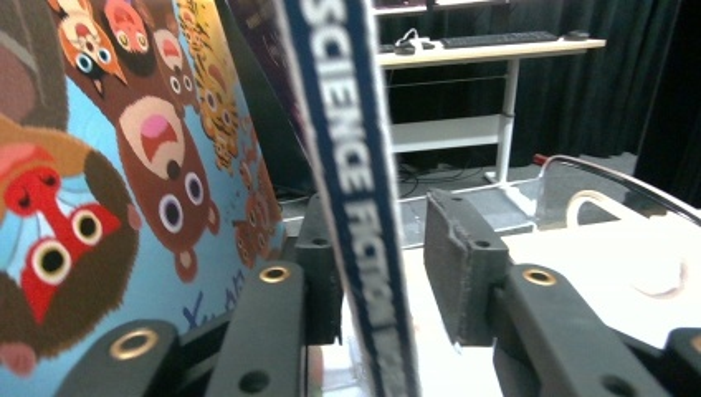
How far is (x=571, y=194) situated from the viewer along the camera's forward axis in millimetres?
243

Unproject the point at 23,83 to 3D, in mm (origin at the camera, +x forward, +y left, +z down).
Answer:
(67, 62, -22)

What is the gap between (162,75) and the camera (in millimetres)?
116

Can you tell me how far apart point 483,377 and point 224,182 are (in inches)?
9.11

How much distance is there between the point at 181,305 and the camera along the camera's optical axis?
0.102 metres

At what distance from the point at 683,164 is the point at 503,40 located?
0.749 meters

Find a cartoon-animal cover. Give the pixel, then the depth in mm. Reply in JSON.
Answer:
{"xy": [106, 191], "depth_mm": 83}

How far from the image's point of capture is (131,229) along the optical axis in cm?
8.9

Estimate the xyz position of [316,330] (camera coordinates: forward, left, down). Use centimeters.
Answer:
(8.0, 0.8, 2.9)

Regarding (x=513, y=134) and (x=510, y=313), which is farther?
(x=513, y=134)

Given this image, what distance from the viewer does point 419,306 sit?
32.4cm

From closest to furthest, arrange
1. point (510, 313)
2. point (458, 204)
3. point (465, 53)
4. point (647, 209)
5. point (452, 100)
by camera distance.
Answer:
point (510, 313), point (458, 204), point (647, 209), point (465, 53), point (452, 100)

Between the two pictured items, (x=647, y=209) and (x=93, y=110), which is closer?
(x=93, y=110)

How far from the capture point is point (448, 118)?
6.029ft

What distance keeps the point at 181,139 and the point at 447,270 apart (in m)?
0.095

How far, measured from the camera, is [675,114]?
43.32 inches

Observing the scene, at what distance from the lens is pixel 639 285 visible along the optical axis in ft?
0.657

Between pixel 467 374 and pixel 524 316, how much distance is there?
237mm
